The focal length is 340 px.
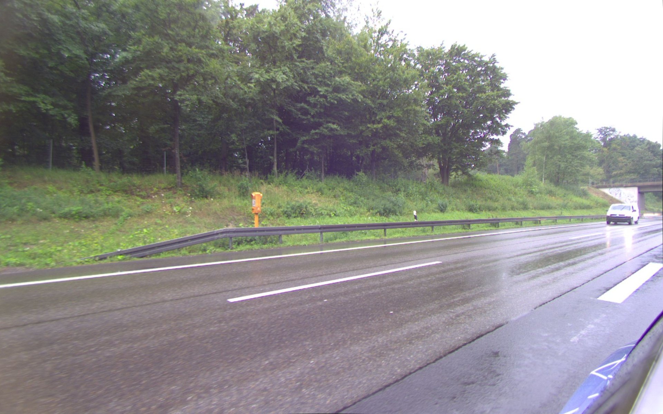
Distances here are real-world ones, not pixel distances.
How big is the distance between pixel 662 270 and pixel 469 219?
13.7 m

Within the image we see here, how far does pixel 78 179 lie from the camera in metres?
15.0

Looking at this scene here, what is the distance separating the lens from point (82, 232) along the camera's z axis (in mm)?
10930

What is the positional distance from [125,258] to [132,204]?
14.3 feet

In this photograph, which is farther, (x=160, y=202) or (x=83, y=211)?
(x=160, y=202)

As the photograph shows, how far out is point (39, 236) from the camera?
10072 mm

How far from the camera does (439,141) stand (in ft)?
111

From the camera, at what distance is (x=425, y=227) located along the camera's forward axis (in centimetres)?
1916

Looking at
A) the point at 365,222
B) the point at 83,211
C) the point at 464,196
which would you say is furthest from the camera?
the point at 464,196

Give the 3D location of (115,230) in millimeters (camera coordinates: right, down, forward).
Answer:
(-7096, 876, 11505)

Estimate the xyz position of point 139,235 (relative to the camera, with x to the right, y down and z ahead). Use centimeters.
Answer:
(-534, 88, 978)

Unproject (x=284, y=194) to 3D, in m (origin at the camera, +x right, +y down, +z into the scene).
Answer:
(-2.40, -0.48, 19.29)

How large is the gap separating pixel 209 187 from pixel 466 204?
2000 centimetres

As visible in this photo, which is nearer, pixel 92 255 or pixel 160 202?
pixel 92 255

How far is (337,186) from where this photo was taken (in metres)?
23.5

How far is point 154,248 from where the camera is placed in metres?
10.3

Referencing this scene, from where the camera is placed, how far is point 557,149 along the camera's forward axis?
54.4 meters

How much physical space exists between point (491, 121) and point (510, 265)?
87.3 ft

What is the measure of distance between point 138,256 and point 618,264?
13.0 metres

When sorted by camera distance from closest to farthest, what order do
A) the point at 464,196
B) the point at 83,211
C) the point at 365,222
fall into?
the point at 83,211
the point at 365,222
the point at 464,196

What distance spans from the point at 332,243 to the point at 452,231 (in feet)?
29.1

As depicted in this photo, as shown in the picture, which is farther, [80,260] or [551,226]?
[551,226]

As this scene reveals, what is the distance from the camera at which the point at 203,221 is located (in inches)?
548
